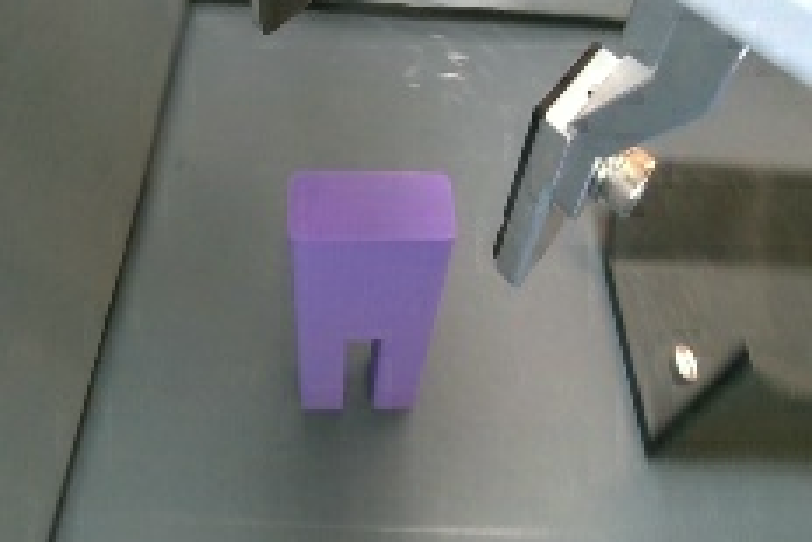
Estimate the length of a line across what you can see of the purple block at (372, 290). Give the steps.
Physical size ≈ 5.0 cm
Endpoints: (295, 290), (442, 290)
Size in pixels = 442 − 295 = 147 px
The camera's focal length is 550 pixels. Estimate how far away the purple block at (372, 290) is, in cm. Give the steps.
Distance = focal length × physical size ÷ size in pixels = 550 × 5.0 ÷ 147 = 18.7 cm
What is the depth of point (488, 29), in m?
0.37
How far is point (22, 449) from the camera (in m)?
0.21
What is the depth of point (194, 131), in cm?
32.1
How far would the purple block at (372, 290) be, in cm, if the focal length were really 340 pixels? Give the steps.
Distance = focal length × physical size ÷ size in pixels = 340 × 5.0 ÷ 147 = 11.6 cm
